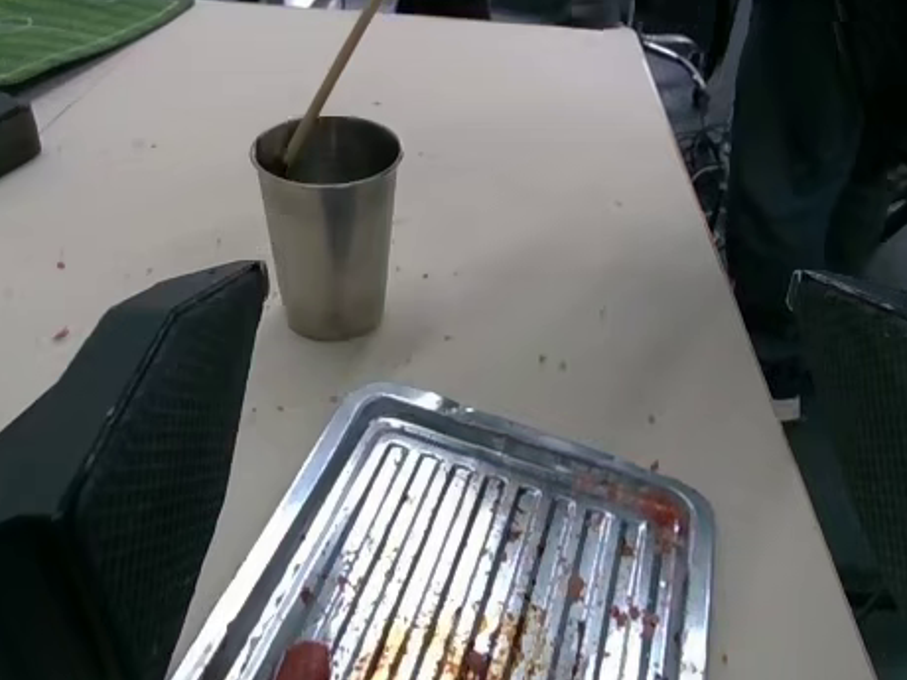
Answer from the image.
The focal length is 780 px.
Input: Can I get the width of the silver cup? In inches, please. Roughly is fine. Format: JSON
Output: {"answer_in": 2}
Input: Figure out the length of the silver cup. In inches, please. Roughly is fine. Format: JSON
Output: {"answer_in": 4}
Input: Report the point-to-point distance between the tray seen at (480, 562) and the stick seen at (304, 129). In inches, please. Roughly is fine. Format: JSON
Output: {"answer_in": 7}
